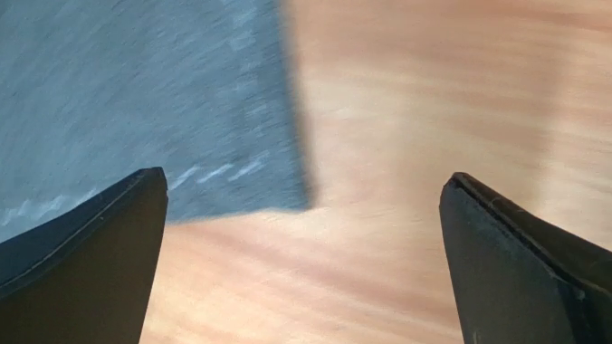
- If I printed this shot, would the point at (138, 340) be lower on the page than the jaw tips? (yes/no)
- Yes
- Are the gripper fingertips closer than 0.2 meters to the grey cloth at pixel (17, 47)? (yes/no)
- No
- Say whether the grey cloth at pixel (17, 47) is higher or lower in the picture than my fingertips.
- Higher
